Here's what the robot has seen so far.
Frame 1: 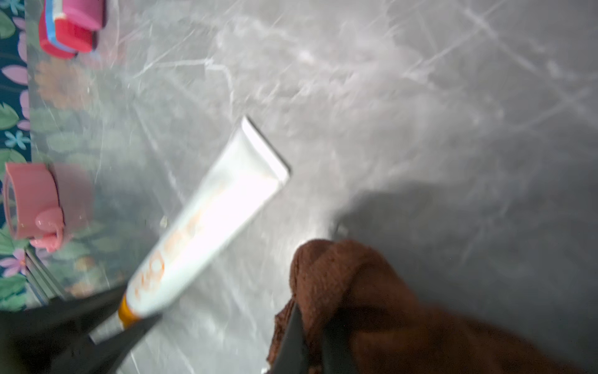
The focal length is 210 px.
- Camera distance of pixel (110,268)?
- Its depth is about 26.7 cm.
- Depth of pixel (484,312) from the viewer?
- It's about 8.7 cm away.
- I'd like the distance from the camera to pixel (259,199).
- It's about 13.7 cm away.
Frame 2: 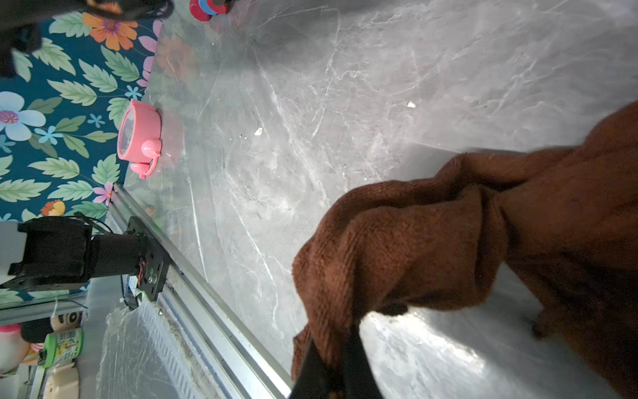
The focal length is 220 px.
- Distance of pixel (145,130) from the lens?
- Roughly 43.7 cm.
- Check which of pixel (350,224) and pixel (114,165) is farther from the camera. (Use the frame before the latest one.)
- Pixel (114,165), I'd say.
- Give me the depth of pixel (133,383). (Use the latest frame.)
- About 37.0 cm.
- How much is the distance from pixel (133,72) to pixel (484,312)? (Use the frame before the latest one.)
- Straight line: 32.0 cm.
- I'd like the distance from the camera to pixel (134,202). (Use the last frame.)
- 50.2 cm.
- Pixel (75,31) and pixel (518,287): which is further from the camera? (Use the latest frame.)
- Pixel (75,31), by depth.
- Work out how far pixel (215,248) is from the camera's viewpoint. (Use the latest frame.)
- I'd estimate 28.8 cm.
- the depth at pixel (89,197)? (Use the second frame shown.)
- It's about 59.1 cm away.
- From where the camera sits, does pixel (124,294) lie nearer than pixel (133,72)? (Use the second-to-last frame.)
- Yes
